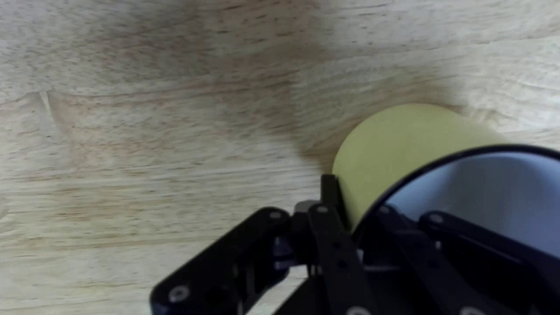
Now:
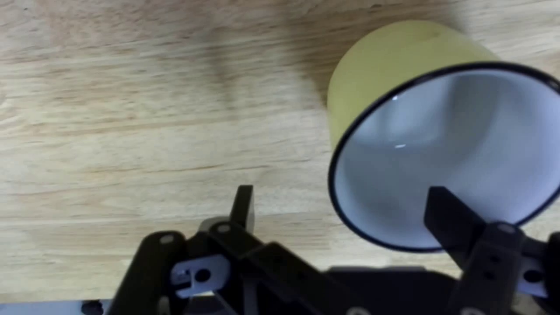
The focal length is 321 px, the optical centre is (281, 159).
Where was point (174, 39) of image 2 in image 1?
[187, 164]
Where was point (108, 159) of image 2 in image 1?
[101, 273]
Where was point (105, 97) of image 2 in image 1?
[110, 214]
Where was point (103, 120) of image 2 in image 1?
[103, 235]
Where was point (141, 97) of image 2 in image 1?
[146, 214]
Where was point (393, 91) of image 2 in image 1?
moved
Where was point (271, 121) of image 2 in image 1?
hidden
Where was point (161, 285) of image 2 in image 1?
on the gripper
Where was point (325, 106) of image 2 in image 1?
hidden
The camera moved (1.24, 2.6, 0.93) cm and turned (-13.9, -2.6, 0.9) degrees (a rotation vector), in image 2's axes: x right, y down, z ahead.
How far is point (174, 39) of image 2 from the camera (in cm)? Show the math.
Match in image 1: (187, 164)
Lens distortion: small
With the camera's turn undone = (187, 164) rotated by (13.9, 2.6, -0.9) degrees = (200, 87)
Shift in y = 87 - 39 = 48 px
Pixels from centre = 87 - 159 = -72 px
Depth = (focal length * move down - pixels from centre * move ahead) / shift = (321 * 2.6 - (-72) * 0.93) / 48 = (834.6 - (-66.96)) / 48 = 901.56 / 48 = 18.8 cm
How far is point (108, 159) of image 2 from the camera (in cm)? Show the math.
Match in image 1: (101, 273)
Lens distortion: small
With the camera's turn undone = (101, 273) rotated by (13.9, 2.6, -0.9) degrees = (130, 192)
Shift in y = 192 - 159 = 33 px
Pixels from centre = 192 - 159 = 33 px
Depth = (focal length * move down - pixels from centre * move ahead) / shift = (321 * 2.6 - 33 * 0.93) / 33 = (834.6 - 30.69) / 33 = 803.91 / 33 = 24.4 cm
